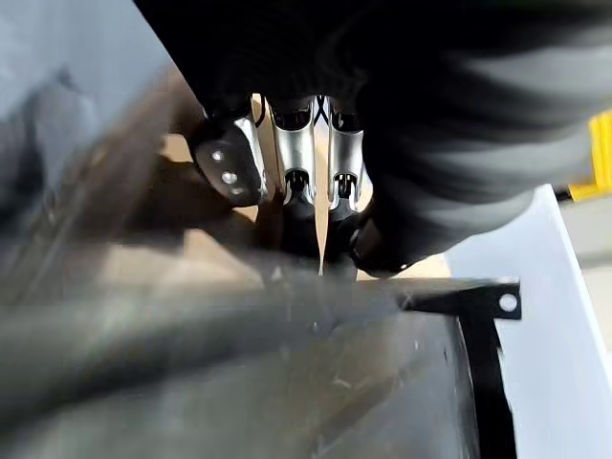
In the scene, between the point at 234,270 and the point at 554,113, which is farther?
the point at 234,270

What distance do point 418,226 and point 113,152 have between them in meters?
0.175

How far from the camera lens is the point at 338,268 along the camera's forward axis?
15.3 cm

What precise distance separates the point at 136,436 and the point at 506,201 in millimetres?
139

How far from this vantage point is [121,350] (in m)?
0.102

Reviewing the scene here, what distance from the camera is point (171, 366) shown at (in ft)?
0.372

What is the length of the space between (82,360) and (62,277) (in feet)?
0.163

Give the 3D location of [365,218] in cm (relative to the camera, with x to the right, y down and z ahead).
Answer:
(2.0, -1.1, 11.2)

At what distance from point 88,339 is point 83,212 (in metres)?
0.092

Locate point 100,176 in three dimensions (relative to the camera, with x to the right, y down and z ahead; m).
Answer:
(-0.119, -0.039, 0.168)

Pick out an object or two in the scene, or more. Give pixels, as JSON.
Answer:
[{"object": "thin black bracket", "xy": [483, 326]}]

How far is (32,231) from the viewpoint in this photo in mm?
121

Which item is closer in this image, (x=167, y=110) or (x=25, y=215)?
(x=25, y=215)

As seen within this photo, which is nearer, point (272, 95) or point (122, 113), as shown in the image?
point (272, 95)

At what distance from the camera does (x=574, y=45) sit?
40mm

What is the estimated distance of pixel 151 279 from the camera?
125 mm

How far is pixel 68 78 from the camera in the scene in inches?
4.79

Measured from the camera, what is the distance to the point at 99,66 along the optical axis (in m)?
0.132
